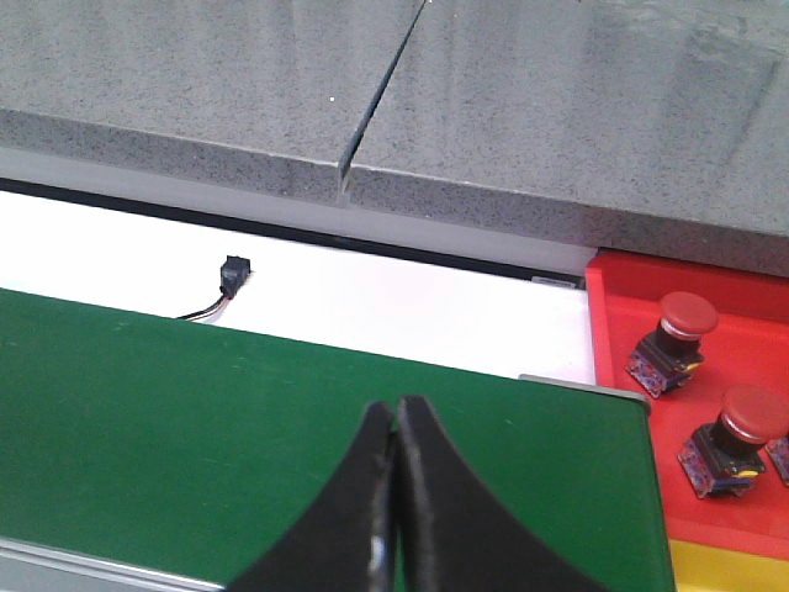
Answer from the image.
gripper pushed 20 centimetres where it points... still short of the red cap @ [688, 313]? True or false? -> True
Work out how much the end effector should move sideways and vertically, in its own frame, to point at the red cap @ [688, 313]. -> 19.5 centimetres to the right, then 9.4 centimetres down
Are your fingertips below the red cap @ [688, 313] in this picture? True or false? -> True
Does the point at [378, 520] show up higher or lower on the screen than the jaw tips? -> Lower
